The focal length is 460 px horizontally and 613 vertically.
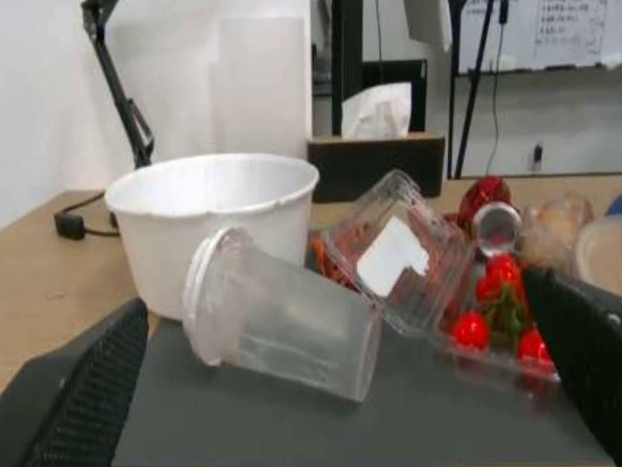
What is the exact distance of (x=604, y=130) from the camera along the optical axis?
112.93 inches

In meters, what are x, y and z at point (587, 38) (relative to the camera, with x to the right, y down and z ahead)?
(1.470, -0.774, 2.495)

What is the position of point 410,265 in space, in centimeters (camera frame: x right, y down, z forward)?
(9.1, 2.3, 41.9)

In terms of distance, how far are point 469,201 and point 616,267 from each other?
0.698 ft

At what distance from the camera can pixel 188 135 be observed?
0.83 metres

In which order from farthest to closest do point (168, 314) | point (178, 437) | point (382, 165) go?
point (382, 165)
point (168, 314)
point (178, 437)

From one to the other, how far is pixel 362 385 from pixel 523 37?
2.58m

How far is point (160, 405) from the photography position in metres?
0.32

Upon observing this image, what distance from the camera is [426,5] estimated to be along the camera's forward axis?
1339 millimetres

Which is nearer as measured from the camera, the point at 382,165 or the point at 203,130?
the point at 382,165

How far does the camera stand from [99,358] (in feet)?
0.30

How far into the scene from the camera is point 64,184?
0.85m

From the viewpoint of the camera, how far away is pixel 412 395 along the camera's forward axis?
32.4 centimetres

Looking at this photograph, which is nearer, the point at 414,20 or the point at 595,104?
the point at 414,20

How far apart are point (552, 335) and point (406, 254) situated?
0.32 meters

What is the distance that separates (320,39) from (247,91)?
76.43 inches

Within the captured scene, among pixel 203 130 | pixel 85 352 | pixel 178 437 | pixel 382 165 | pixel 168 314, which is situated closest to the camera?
pixel 85 352

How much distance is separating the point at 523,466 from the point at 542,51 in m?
2.63

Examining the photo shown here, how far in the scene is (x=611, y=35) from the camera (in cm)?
249.9

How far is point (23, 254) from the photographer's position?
58.3cm

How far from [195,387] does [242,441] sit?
6.6 centimetres

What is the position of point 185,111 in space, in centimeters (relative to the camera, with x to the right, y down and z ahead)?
(-22.4, -16.3, 82.1)

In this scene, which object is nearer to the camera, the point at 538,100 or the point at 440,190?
the point at 440,190
